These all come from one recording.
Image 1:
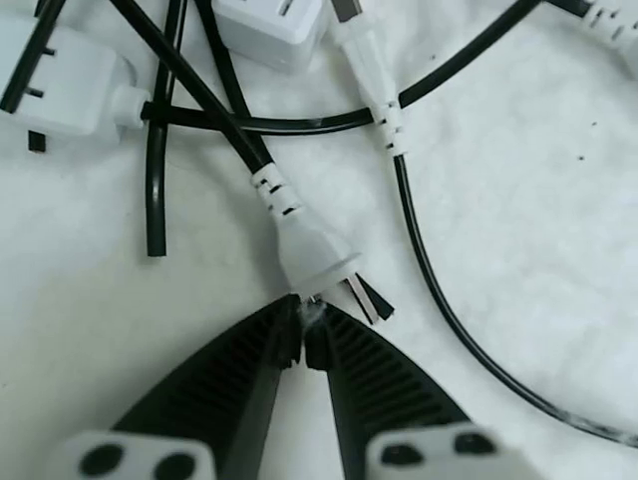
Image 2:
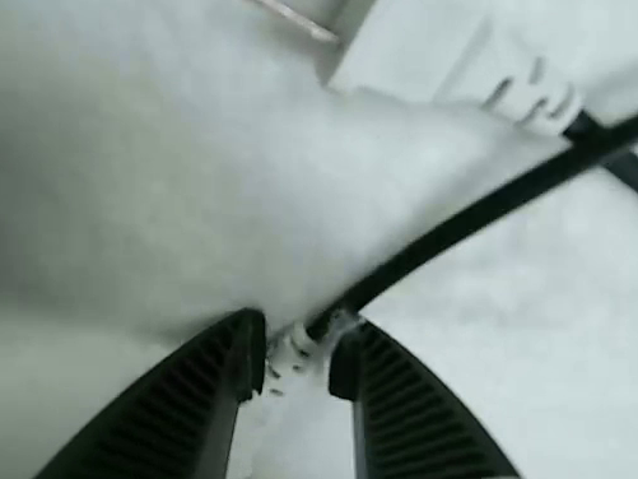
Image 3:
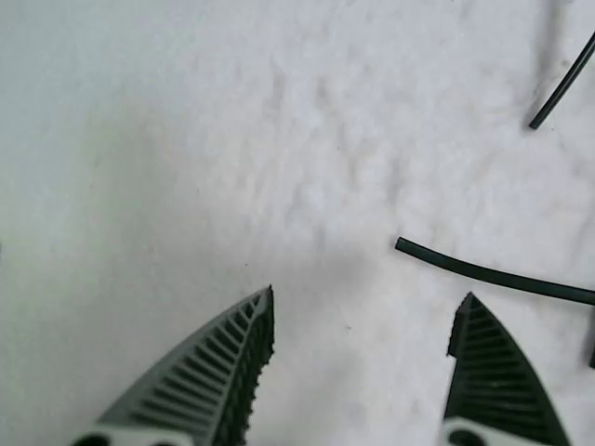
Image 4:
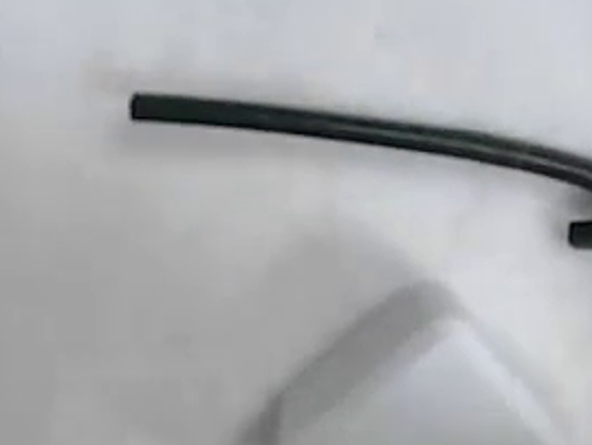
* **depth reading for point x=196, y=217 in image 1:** 140 mm
